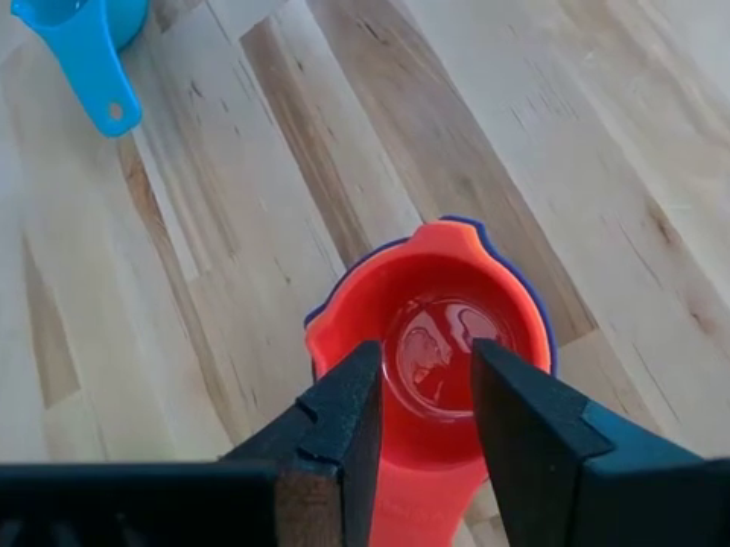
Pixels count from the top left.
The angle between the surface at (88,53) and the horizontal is 12 degrees.
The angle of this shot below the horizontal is 67 degrees.
